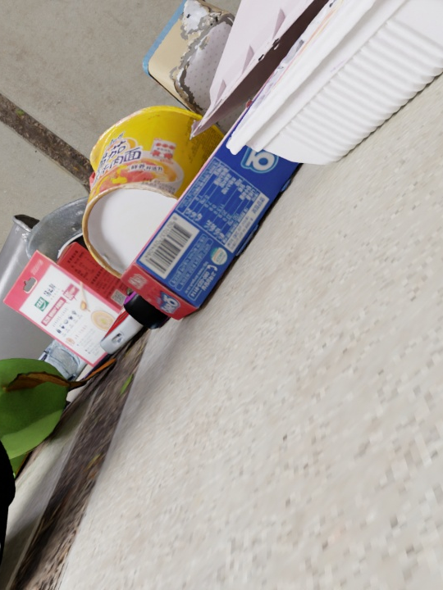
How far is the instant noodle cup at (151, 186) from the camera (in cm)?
67.3
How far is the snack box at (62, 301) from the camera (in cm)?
81.2
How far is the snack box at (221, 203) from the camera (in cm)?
54.3
